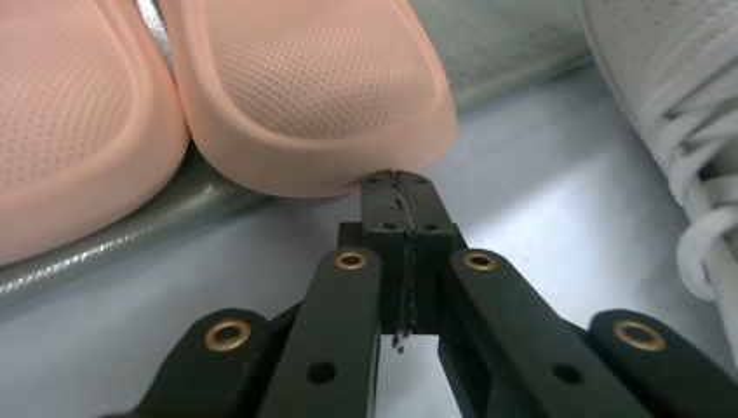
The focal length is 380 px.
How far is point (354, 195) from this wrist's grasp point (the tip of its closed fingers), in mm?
29

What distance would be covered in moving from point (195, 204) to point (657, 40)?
16.9 cm

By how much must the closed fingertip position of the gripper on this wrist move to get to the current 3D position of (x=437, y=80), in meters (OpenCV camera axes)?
(0.012, -0.043, 0.008)

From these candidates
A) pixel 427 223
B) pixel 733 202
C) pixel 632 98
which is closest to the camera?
pixel 427 223

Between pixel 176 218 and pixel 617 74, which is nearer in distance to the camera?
pixel 176 218

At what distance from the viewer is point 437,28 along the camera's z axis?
0.653 ft

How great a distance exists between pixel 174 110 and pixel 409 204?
3.17 inches

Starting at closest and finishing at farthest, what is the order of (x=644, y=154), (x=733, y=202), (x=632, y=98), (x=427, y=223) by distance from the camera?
(x=427, y=223) < (x=733, y=202) < (x=632, y=98) < (x=644, y=154)

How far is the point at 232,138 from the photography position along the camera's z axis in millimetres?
109

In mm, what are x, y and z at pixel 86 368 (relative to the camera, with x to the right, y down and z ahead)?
(-74, 42, 98)

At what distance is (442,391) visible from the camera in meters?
0.109

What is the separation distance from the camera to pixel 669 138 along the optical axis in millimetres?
128

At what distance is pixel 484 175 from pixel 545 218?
2.9cm

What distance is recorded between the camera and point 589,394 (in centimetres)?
4.7

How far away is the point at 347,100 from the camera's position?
4.43 inches

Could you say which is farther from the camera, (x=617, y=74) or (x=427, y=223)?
(x=617, y=74)

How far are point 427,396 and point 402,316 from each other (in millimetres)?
39

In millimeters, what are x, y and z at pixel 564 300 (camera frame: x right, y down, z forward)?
(67, 31, 130)

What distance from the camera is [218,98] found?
0.109m

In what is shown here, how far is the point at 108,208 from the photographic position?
0.100 meters

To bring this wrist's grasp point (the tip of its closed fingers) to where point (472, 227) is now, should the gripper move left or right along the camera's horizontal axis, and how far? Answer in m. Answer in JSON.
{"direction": "right", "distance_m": 0.028}

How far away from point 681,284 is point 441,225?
0.393 ft

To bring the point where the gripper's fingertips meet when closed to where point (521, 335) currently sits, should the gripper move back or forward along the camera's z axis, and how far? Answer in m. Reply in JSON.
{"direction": "back", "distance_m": 0.055}

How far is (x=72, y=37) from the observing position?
0.370 feet

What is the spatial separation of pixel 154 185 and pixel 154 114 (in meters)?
0.021

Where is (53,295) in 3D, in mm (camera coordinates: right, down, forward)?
(-90, 24, 106)

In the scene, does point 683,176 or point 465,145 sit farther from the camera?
point 465,145
